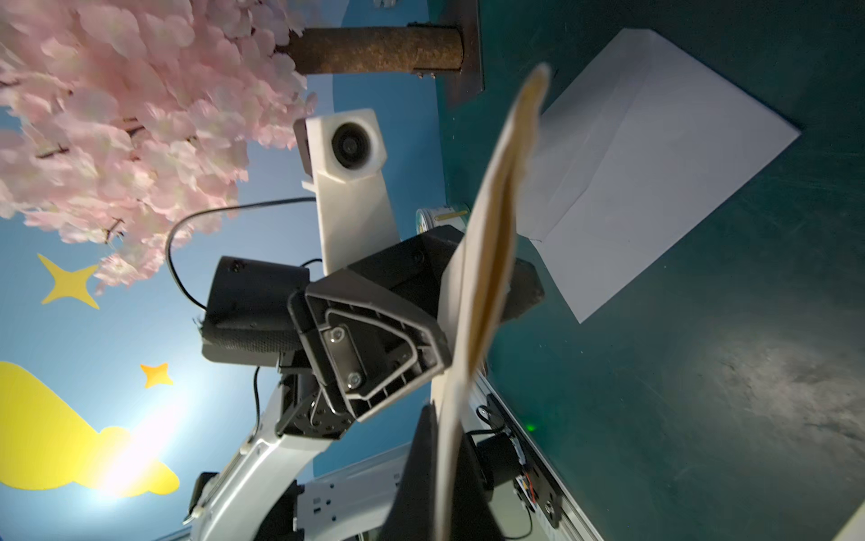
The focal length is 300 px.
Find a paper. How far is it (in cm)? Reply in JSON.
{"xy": [655, 163], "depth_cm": 21.9}
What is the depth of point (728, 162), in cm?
17.9
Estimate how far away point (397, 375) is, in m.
0.117
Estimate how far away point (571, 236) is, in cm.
31.1
